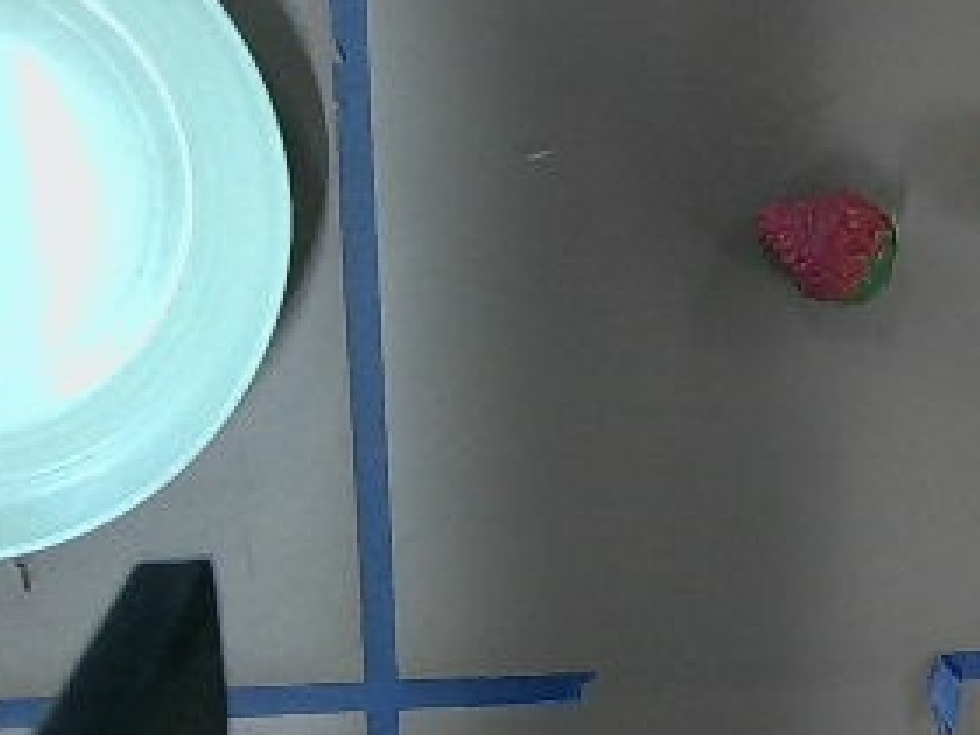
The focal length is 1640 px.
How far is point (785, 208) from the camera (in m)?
0.452
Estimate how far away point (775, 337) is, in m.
0.471
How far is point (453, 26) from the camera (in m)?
0.445
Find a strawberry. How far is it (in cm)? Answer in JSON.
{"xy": [831, 239], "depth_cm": 43.6}
